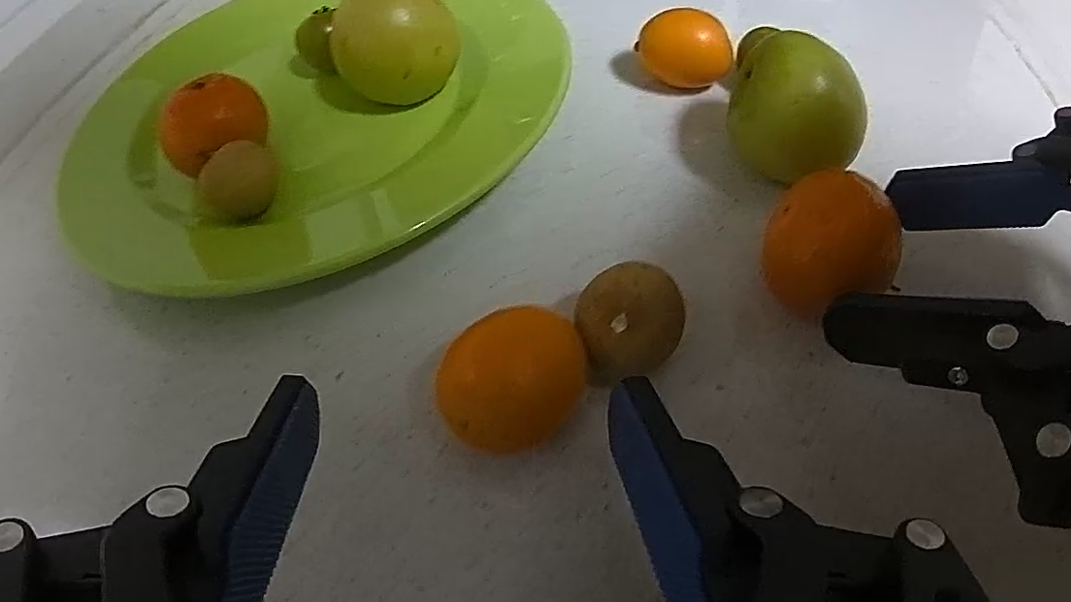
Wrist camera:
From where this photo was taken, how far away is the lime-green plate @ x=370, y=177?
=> 20.4 cm
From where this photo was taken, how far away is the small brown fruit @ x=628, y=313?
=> 13.2 cm
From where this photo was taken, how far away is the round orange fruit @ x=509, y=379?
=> 12.3 cm
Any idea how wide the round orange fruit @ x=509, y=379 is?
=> 3.6 cm
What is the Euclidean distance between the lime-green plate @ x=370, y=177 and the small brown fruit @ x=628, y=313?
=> 10.7 cm
